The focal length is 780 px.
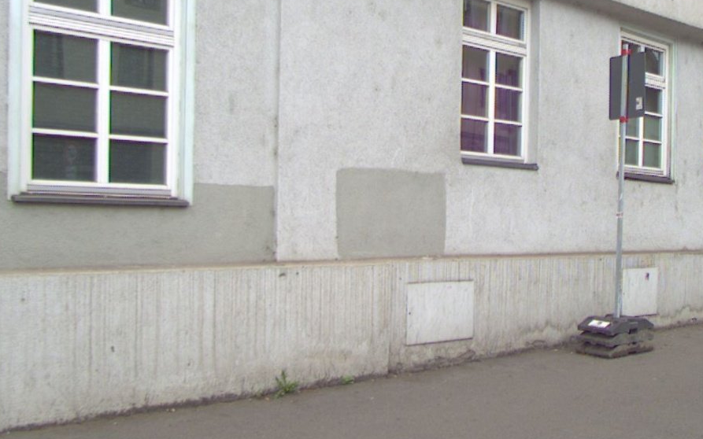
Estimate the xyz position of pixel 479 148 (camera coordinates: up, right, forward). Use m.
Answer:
(0.70, 1.32, 7.96)

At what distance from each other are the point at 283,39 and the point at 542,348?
153 inches

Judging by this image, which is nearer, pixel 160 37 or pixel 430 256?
pixel 160 37

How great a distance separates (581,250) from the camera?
325 inches

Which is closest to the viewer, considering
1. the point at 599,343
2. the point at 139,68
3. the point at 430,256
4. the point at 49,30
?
the point at 49,30

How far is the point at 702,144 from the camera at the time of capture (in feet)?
32.3

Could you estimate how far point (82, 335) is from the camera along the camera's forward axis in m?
5.08

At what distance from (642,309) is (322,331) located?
446cm

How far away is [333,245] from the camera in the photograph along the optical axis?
21.0 ft

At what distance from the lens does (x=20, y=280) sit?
488cm

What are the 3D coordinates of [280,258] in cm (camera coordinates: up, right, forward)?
(-29, -54, 608)

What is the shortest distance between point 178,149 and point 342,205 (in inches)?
55.5

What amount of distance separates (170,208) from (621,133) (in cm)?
481

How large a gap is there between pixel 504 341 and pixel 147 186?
12.1 ft

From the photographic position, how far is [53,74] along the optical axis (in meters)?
5.27

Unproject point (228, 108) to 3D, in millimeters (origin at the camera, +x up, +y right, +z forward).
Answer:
(797, -909, 5886)

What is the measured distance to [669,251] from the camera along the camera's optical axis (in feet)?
30.2

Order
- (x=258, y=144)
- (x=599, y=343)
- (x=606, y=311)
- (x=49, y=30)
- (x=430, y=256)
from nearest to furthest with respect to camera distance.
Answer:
(x=49, y=30) < (x=258, y=144) < (x=430, y=256) < (x=599, y=343) < (x=606, y=311)

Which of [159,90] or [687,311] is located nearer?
[159,90]

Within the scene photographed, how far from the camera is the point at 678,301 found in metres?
9.33

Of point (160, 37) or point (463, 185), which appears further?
point (463, 185)

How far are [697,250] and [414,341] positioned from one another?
4.79m

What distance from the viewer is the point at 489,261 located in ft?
24.0
